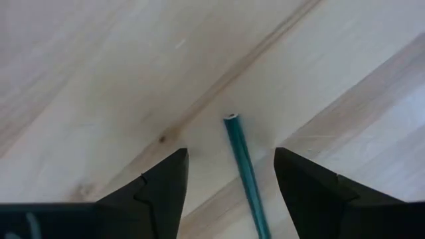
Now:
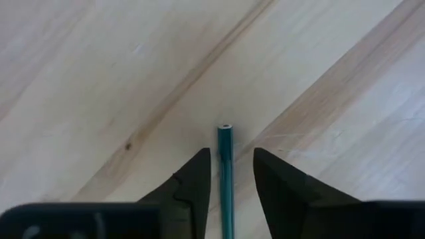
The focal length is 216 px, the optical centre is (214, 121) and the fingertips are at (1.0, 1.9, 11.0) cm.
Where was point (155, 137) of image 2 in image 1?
[189, 132]
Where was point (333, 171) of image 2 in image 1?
[363, 173]
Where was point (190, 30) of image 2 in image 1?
[231, 30]
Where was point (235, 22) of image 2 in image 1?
[278, 23]
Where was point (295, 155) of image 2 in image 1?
[325, 156]
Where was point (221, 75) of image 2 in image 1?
[258, 76]
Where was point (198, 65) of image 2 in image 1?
[236, 65]
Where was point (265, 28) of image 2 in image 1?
[308, 30]
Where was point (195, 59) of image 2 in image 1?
[234, 59]
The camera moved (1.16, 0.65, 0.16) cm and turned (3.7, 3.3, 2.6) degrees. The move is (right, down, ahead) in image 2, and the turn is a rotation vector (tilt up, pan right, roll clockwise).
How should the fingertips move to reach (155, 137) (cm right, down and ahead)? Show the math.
In image 1: (189, 132)
Lens distortion: small
With the camera's turn undone = (189, 132) rotated by (-3.7, -3.3, -2.6) degrees = (177, 148)
Shift in x = 177 - 155 = 22 px
Pixels from centre = 177 - 214 = -37 px
Depth = (focal length * move right - pixels from centre * move ahead) / shift = (216 * 1.16 - (-37) * 0.16) / 22 = (250.56 - (-5.92)) / 22 = 256.48 / 22 = 11.7 cm
Right of the camera = (x - centre x) * depth / focal length = (155 - 214) * 11.7 / 216 = -3.2 cm
Down from the camera = (y - centre y) * depth / focal length = (137 - 121) * 11.7 / 216 = 0.9 cm
From the fingertips = (right, down, depth) - fingertips = (-3.2, 0.9, 11.7) - (1.0, 1.9, 11.0) = (-4.2, -1.0, 0.7) cm
If I closed now, would that point be between the fingertips? maybe
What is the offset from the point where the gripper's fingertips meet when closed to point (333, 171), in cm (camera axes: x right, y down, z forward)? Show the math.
In image 1: (363, 173)
Lens distortion: small
With the camera's turn undone = (363, 173) rotated by (-3.7, -3.3, -2.6) degrees = (350, 179)
Shift in x = 350 - 333 = 17 px
Pixels from centre = 350 - 214 = 136 px
Depth = (focal length * move right - pixels from centre * move ahead) / shift = (216 * 1.16 - 136 * 0.16) / 17 = (250.56 - 21.76) / 17 = 228.8 / 17 = 13.5 cm
Right of the camera: about 7.6 cm
Down from the camera: about 3.2 cm
From the fingertips = (right, down, depth) - fingertips = (7.6, 3.2, 13.5) - (1.0, 1.9, 11.0) = (6.6, 1.3, 2.5) cm
If I closed now, would that point be between the fingertips? no
